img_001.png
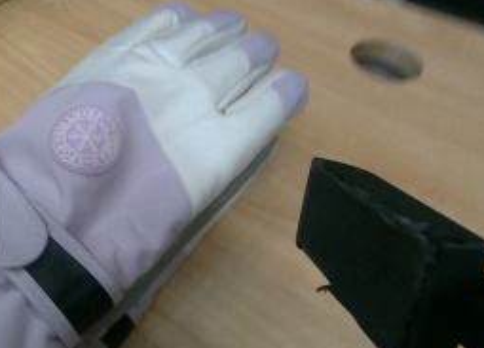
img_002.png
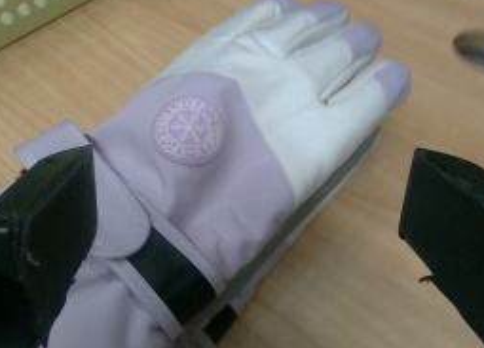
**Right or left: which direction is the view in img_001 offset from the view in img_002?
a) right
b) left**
a

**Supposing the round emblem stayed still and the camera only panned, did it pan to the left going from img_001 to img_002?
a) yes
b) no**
a

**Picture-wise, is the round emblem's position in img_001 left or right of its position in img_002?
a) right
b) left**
b

